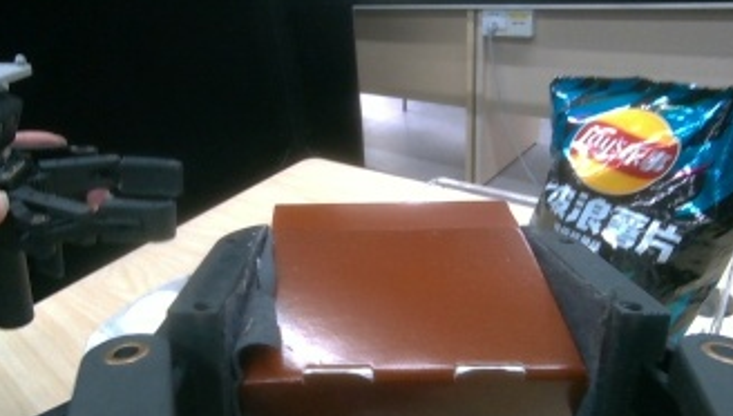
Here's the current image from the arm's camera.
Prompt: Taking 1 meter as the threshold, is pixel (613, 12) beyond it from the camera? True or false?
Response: True

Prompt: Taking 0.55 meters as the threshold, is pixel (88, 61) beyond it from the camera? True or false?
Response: True

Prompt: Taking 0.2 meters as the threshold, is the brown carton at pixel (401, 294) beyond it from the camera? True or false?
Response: False

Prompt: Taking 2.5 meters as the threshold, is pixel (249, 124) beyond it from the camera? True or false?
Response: False

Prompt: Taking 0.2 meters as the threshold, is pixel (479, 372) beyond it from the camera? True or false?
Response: False

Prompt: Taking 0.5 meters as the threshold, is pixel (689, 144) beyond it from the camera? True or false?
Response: False

